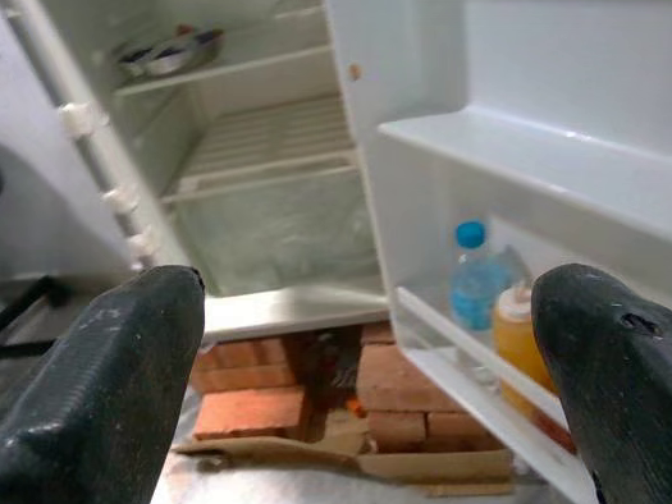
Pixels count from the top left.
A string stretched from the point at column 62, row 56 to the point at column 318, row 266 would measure 48.7 centimeters.
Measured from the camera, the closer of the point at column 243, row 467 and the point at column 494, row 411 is the point at column 494, row 411.
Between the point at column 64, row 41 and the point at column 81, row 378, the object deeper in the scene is the point at column 64, row 41.
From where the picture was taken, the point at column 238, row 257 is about 91.3 centimeters away.
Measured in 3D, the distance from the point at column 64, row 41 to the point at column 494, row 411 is 68.3 centimeters.
